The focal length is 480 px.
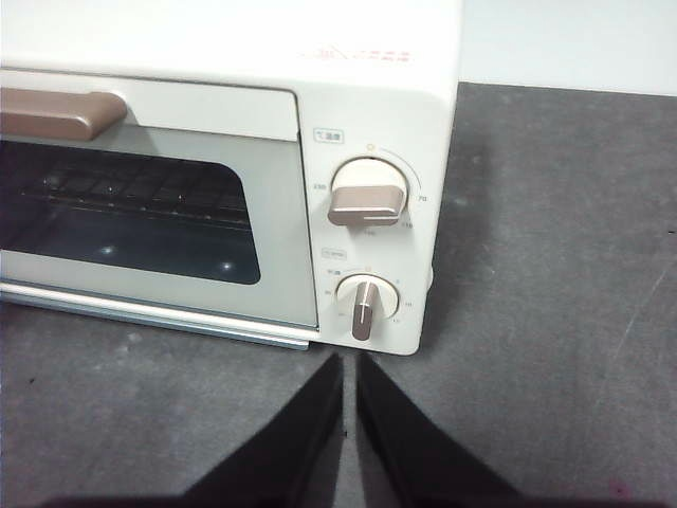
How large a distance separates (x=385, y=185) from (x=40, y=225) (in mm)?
228

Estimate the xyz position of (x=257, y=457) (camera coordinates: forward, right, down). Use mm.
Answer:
(74, -14, 32)

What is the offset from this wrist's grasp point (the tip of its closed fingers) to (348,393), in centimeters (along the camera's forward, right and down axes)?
(19.3, 0.0, 6.4)

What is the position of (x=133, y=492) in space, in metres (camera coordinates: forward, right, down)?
(0.270, -0.120, 0.135)

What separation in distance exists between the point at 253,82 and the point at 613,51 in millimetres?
586

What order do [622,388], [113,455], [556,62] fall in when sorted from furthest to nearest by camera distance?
[556,62]
[622,388]
[113,455]

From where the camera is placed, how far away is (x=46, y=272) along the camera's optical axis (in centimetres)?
33.0

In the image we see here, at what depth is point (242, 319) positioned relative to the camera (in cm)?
32.0

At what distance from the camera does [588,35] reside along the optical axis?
599mm

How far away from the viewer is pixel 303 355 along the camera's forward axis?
33.8 cm

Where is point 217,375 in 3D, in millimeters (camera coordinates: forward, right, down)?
(326, -88, 84)

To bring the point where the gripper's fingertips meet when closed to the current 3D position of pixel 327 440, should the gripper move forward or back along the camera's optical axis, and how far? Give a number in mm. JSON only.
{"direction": "back", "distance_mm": 35}

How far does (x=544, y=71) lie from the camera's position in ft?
2.095

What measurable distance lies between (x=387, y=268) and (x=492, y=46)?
1.627 ft

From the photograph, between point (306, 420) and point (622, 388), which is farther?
point (622, 388)

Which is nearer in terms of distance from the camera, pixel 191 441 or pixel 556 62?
pixel 191 441

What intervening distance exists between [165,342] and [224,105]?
0.672 feet

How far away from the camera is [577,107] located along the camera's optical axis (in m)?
0.605

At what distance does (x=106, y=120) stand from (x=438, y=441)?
19.5 cm

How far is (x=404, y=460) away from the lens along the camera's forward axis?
7.2 cm

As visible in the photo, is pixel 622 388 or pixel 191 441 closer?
pixel 191 441

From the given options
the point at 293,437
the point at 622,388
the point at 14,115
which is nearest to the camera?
the point at 293,437

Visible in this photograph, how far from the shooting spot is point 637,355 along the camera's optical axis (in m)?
0.335

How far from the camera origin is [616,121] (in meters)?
0.578

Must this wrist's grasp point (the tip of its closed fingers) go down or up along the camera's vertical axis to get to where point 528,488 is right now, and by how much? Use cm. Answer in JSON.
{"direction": "down", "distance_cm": 10.4}

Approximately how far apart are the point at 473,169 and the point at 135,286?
0.351m

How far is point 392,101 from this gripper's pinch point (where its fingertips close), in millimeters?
114
